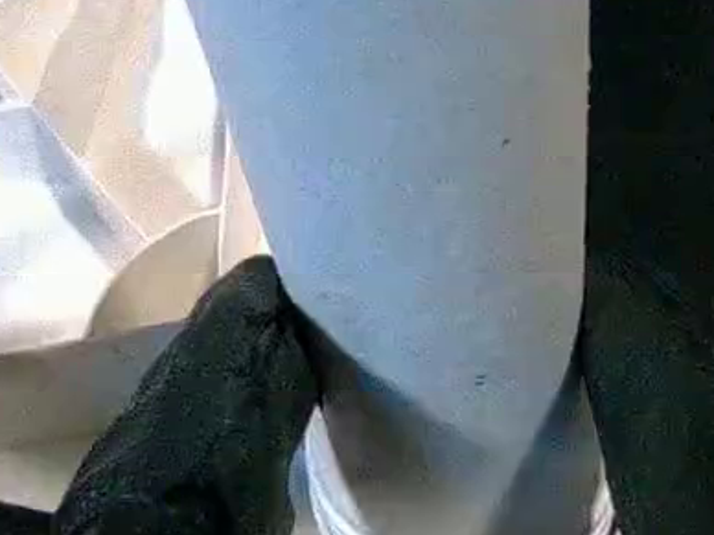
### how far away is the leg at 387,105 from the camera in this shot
6.7 centimetres

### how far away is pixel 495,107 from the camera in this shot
6.9 centimetres

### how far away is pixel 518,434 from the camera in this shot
9.3 centimetres

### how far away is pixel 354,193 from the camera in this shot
7.3 centimetres

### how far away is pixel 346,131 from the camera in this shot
6.9 centimetres

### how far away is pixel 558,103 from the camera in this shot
7.3 centimetres

